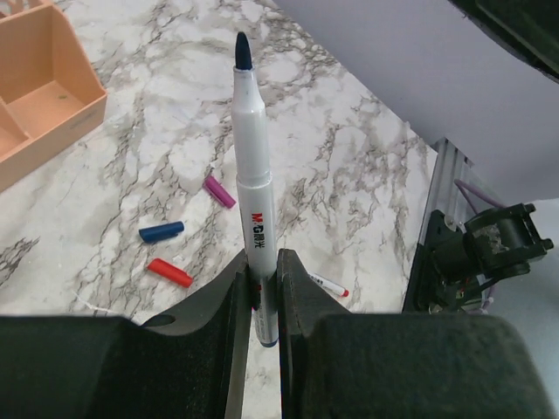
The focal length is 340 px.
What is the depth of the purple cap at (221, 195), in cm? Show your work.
Real size ≈ 4.2 cm
Edges: (205, 179), (232, 206)
Size in pixels = √((232 − 205)² + (206 − 179)²) = 38 px
Distance from the camera = focal length × real size ÷ size in pixels = 340 × 4.2 ÷ 38 = 37.6 cm
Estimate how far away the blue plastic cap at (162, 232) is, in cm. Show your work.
Real size ≈ 4.1 cm
Edges: (140, 237), (183, 228)
Size in pixels = √((183 − 140)² + (237 − 228)²) = 44 px
Distance from the camera = focal length × real size ÷ size in pixels = 340 × 4.1 ÷ 44 = 31.7 cm
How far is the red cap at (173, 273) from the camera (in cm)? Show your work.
Real size ≈ 4.1 cm
Edges: (151, 262), (192, 283)
Size in pixels = √((192 − 151)² + (283 − 262)²) = 46 px
Distance from the camera = focal length × real size ÷ size in pixels = 340 × 4.1 ÷ 46 = 30.3 cm
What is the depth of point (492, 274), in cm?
43.8
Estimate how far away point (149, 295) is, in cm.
30.6
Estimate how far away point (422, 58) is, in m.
0.611
